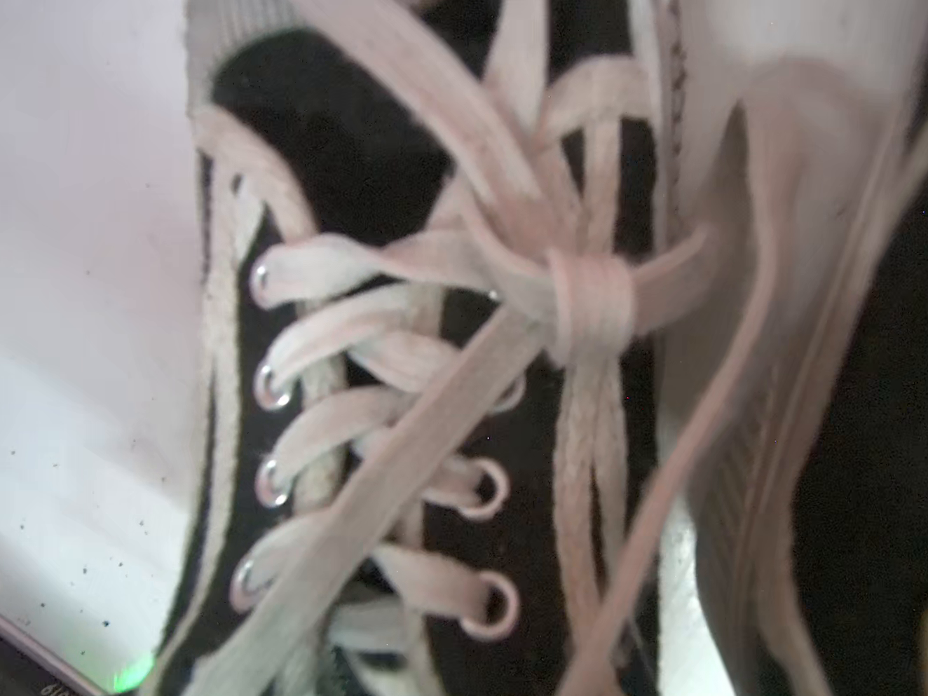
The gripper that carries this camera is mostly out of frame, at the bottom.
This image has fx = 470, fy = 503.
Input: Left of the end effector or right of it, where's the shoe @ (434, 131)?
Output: Hmm, left.
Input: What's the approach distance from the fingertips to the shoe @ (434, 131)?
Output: Estimated 8 mm.
